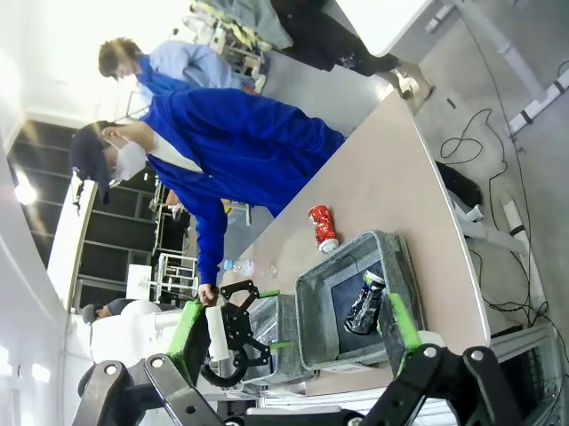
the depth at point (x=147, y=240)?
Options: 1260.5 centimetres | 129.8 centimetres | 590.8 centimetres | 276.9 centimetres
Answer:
590.8 centimetres
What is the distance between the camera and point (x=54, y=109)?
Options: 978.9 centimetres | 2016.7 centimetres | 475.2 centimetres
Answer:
475.2 centimetres
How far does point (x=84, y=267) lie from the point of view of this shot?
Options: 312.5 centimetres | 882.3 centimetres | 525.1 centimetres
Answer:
525.1 centimetres
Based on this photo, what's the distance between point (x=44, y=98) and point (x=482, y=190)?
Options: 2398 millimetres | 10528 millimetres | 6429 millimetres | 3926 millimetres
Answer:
6429 millimetres
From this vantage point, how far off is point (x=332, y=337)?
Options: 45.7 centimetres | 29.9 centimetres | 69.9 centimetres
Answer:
69.9 centimetres
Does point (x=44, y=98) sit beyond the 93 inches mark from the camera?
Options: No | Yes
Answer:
Yes
